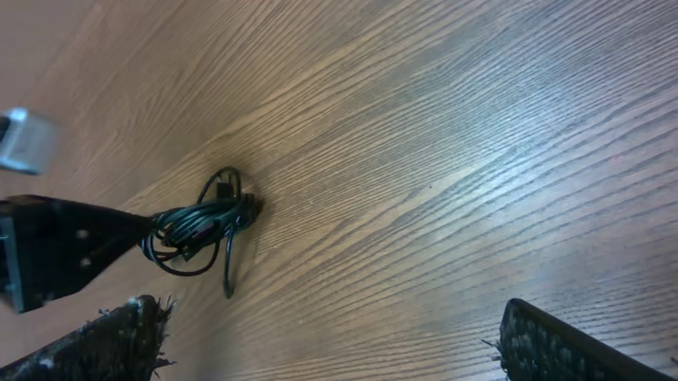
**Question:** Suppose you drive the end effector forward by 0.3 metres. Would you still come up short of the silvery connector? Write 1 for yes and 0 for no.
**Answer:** 0

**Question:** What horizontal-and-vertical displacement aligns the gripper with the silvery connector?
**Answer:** left by 0.206 metres and up by 0.012 metres

